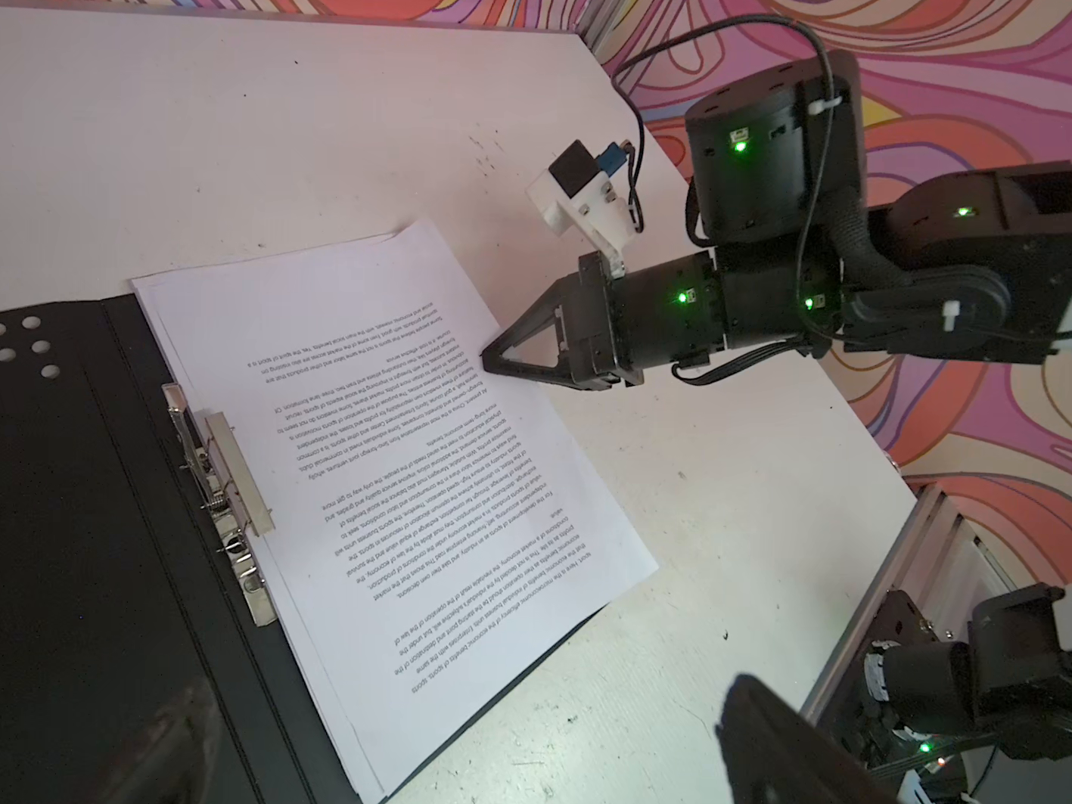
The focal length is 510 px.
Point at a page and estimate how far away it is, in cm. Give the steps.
Pixel: (452, 542)
Endpoints: (240, 264), (513, 678)
Size in the image = √((513 − 240)² + (678 − 264)²) = 496 px
Real size ≈ 31.1 cm
Distance from the camera = focal length × real size ÷ size in the image = 510 × 31.1 ÷ 496 = 32.0 cm
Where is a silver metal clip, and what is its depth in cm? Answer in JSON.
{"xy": [220, 492], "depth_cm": 28.2}
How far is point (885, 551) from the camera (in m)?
0.519
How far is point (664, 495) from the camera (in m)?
0.425
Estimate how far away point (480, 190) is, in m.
0.485
